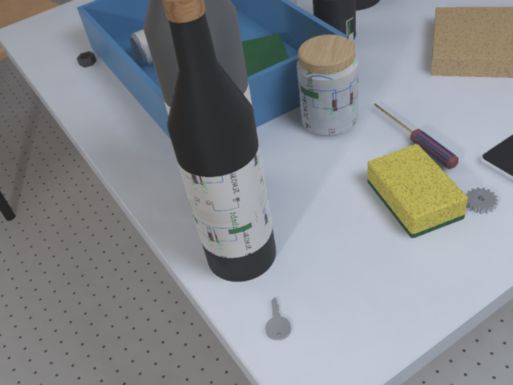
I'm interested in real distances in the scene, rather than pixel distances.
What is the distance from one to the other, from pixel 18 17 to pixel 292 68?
1091 mm

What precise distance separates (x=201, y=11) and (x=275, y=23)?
20.65 inches

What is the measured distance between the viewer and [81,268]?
151.4 cm

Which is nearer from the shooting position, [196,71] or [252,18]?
[196,71]

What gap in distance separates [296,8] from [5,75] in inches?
69.46

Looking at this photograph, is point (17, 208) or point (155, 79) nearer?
point (155, 79)

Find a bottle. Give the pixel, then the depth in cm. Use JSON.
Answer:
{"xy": [218, 152], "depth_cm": 48.8}

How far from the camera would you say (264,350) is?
1.800 feet

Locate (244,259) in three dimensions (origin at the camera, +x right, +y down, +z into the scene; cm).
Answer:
(-1.2, 6.7, 58.6)

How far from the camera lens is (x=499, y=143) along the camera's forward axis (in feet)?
2.28

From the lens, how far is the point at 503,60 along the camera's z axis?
0.78 metres

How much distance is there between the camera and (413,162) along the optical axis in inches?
25.78

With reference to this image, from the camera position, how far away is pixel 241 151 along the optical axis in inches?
19.63

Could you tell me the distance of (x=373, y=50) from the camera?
88.8cm

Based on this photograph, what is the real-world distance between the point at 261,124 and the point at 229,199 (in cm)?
28.7

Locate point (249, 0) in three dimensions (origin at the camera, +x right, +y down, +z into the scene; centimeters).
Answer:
(-1.1, -32.0, 97.5)

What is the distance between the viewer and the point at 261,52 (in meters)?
0.85

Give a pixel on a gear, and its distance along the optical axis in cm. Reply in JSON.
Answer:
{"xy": [482, 200], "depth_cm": 63.6}

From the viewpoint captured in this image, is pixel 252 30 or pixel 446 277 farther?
pixel 252 30
